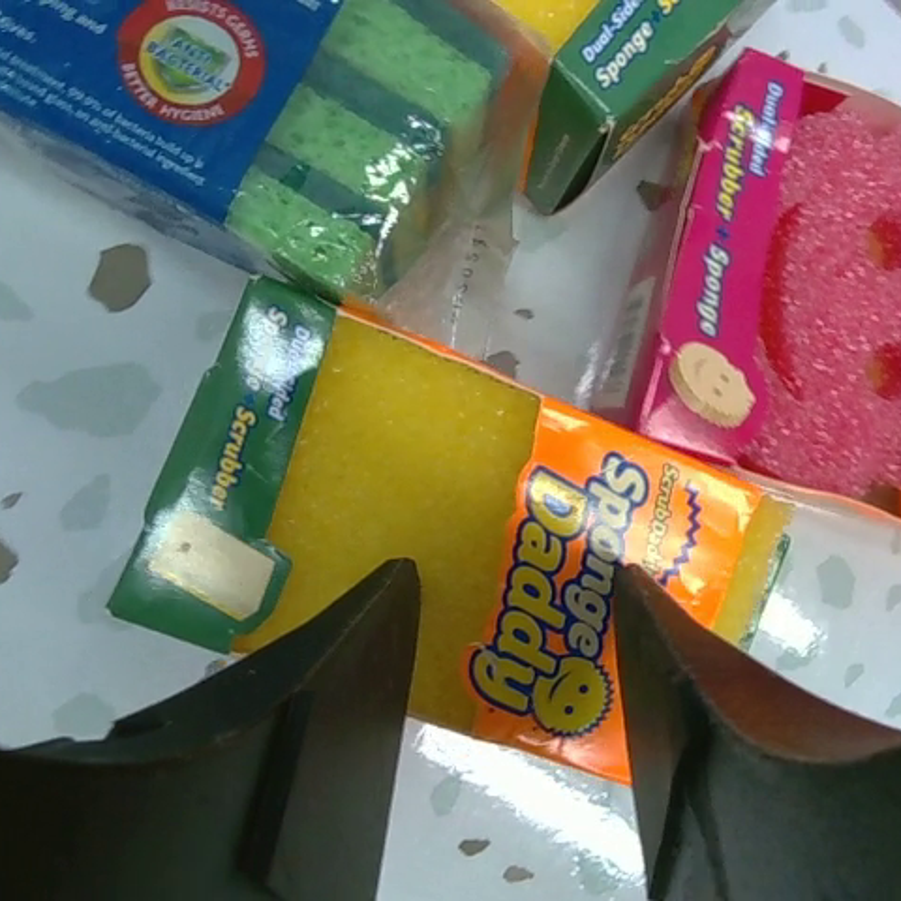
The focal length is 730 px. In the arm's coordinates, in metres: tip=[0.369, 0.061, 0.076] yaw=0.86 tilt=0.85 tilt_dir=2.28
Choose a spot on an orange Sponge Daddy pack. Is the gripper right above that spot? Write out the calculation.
Orange Sponge Daddy pack: pixel (505, 547)
Going straight down, the gripper lands at: (514, 577)
Error right in the picture ≈ -0.002 m
Error up in the picture ≈ 0.006 m
Picture right, in the arm's axes = (cos(yaw), sin(yaw)) = (cos(0.86), sin(0.86)) = (0.652, 0.758)
Picture up, in the arm's axes = (-sin(yaw), cos(yaw)) = (-0.758, 0.652)
Move = error right × picture right + error up × picture up = -0.002 × (0.652, 0.758) + 0.006 × (-0.758, 0.652) = (-0.006, 0.002) m
Goal = tip + move = (0.369, 0.061) + (-0.006, 0.002) = (0.363, 0.063) m
Distance to move = √((-0.006)² + 0.002²) = 0.006 m
Lined up (within 0.02 m)? 0.006 < 0.02, so yes
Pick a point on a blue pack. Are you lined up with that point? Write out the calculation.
Blue pack: pixel (167, 77)
Going straight down, the gripper lands at: (514, 577)
Error right in the picture ≈ -0.064 m
Error up in the picture ≈ 0.091 m
Picture right, in the arm's axes = (cos(yaw), sin(yaw)) = (cos(0.86), sin(0.86)) = (0.652, 0.758)
Picture up, in the arm's axes = (-sin(yaw), cos(yaw)) = (-0.758, 0.652)
Move = error right × picture right + error up × picture up = -0.064 × (0.652, 0.758) + 0.091 × (-0.758, 0.652) = (-0.111, 0.011) m
Goal = tip + move = (0.369, 0.061) + (-0.111, 0.011) = (0.258, 0.072) m
Distance to move = √((-0.111)² + 0.011²) = 0.112 m
Lined up (within 0.02 m)? 0.112 ≥ 0.02, so no
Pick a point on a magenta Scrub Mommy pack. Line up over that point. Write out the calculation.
Magenta Scrub Mommy pack: pixel (843, 357)
Going straight down, the gripper lands at: (514, 577)
Error right in the picture ≈ 0.087 m
Error up in the picture ≈ 0.049 m
Picture right, in the arm's axes = (cos(yaw), sin(yaw)) = (cos(0.86), sin(0.86)) = (0.652, 0.758)
Picture up, in the arm's axes = (-sin(yaw), cos(yaw)) = (-0.758, 0.652)
Move = error right × picture right + error up × picture up = 0.087 × (0.652, 0.758) + 0.049 × (-0.758, 0.652) = (0.020, 0.098) m
Goal = tip + move = (0.369, 0.061) + (0.020, 0.098) = (0.389, 0.159) m
Distance to move = √(0.020² + 0.098²) = 0.100 m
Lined up before moving (within 0.02 m)? 0.100 ≥ 0.02, so no
